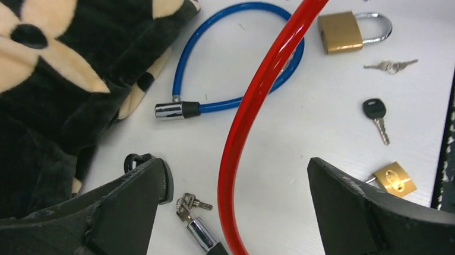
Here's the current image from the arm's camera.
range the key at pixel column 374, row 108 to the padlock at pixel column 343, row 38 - 0.111m.
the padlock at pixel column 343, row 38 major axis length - 0.105m.
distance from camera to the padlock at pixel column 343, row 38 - 0.364m.
